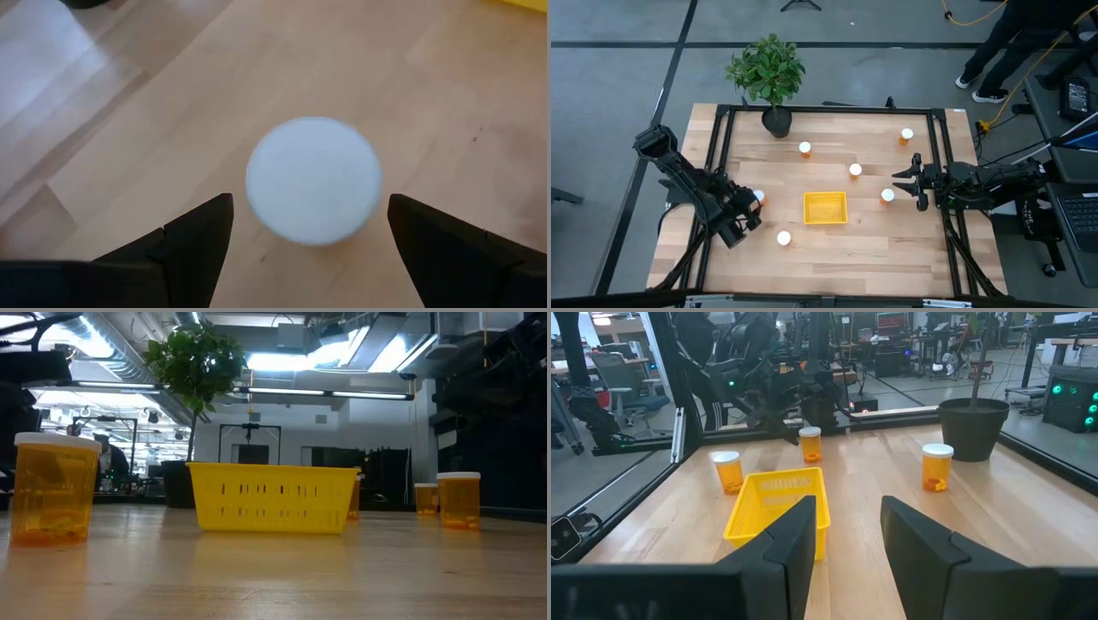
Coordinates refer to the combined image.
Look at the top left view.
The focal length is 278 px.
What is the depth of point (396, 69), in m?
0.18
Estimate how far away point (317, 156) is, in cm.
9.4
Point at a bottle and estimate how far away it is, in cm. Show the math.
Pixel: (314, 179)
Opposite edges: (261, 140), (366, 219)
Size in the image = sqrt((366 - 261)^2 + (219 - 140)^2) = 131 px
Actual size: about 4.4 cm
Depth = focal length * actual size / size in the image = 278 * 4.4 / 131 = 9.3 cm
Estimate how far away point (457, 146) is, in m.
0.15
